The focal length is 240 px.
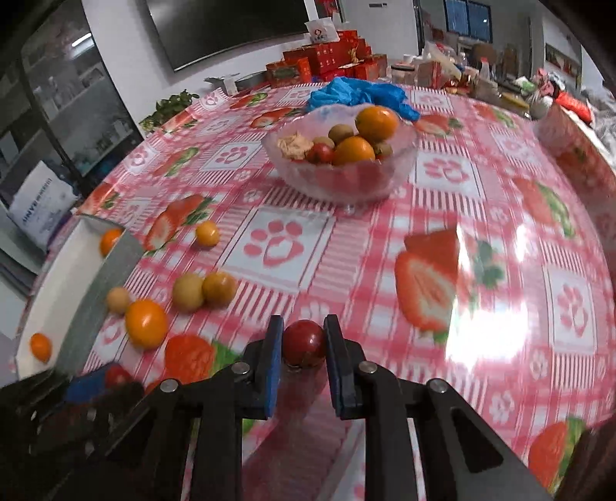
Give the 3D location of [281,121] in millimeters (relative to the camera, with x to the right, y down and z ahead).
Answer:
(-32, -223, 322)

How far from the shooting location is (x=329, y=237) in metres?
0.169

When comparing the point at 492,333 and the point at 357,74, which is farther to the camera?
the point at 357,74

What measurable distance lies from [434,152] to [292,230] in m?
0.179

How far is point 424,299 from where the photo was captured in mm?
128

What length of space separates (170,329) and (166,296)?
0.031 metres

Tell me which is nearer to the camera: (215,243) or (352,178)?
(352,178)

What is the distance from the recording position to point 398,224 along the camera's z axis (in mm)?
164

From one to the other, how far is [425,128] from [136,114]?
181.5cm

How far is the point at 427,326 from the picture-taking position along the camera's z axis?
0.119 meters

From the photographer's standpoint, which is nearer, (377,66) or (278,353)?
(278,353)

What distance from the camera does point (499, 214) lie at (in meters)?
0.148

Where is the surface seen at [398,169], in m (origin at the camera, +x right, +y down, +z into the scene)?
(0.065, -0.064, 0.142)

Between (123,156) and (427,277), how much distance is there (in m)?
1.653

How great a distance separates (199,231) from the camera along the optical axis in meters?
0.181

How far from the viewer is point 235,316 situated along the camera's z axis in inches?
5.86

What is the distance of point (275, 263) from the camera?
0.166 meters
